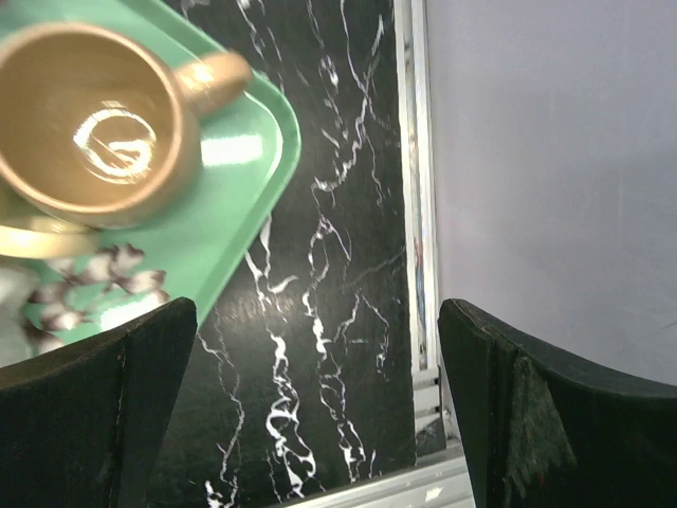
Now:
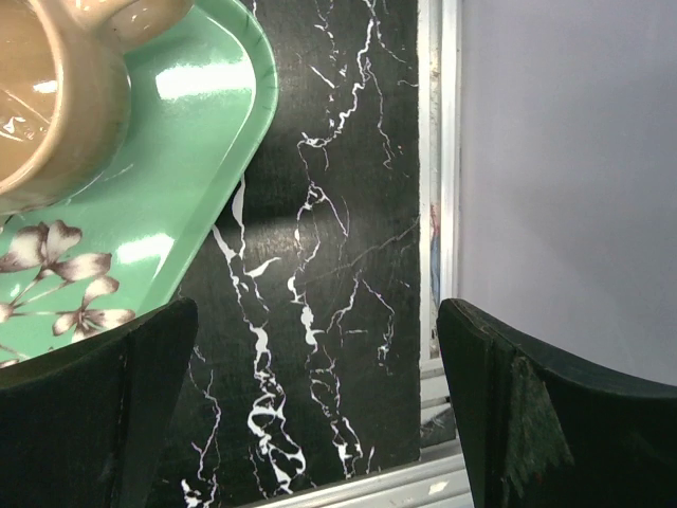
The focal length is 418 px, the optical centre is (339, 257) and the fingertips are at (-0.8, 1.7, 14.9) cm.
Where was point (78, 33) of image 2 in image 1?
[186, 105]
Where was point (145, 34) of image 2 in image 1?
[216, 108]
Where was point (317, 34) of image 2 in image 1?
[326, 109]
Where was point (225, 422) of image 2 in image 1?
[248, 424]
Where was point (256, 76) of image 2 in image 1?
[283, 137]
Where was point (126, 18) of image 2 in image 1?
[208, 97]
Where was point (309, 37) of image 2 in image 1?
[320, 111]
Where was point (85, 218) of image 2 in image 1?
[147, 242]
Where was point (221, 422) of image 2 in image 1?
[244, 424]
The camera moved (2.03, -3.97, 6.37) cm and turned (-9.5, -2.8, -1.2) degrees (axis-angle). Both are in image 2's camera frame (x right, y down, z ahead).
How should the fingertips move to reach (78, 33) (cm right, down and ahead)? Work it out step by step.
Match in image 1: (186, 105)
Lens distortion: small
With the camera's turn undone = (186, 105) rotated by (9.5, 2.8, 1.2) degrees = (202, 21)
Parallax in x = 202 − 78 = 124 px
Pixels from centre = 202 − 339 = -137 px
Depth = (focal length × move right − pixels from centre × move ahead) ÷ parallax = (418 × 2.03 − (-137) × 6.37) ÷ 124 = (848.54 − (-872.69)) ÷ 124 = 1721.23 ÷ 124 = 13.9 cm
Right of the camera ≈ -8.8 cm
Down from the camera ≈ -7.6 cm
From the fingertips = (right, down, depth) − fingertips = (-8.8, -7.6, 13.9) − (-0.8, 1.7, 14.9) = (-8.0, -9.3, -1.0) cm
Between the fingers? no
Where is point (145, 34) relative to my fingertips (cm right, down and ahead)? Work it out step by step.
Match in image 1: (216, 108)
Lens distortion: small
With the camera's turn undone = (216, 108) rotated by (9.5, 2.8, 1.2) degrees = (233, 24)
Parallax in x = 233 − 145 = 88 px
Pixels from centre = 233 − 339 = -106 px
Depth = (focal length × move right − pixels from centre × move ahead) ÷ parallax = (418 × 2.03 − (-106) × 6.37) ÷ 88 = (848.54 − (-675.22)) ÷ 88 = 1523.76 ÷ 88 = 17.3 cm
Right of the camera ≈ -8.1 cm
Down from the camera ≈ -9.4 cm
From the fingertips = (right, down, depth) − fingertips = (-8.1, -9.4, 17.3) − (-0.8, 1.7, 14.9) = (-7.3, -11.1, 2.4) cm
Between the fingers? no
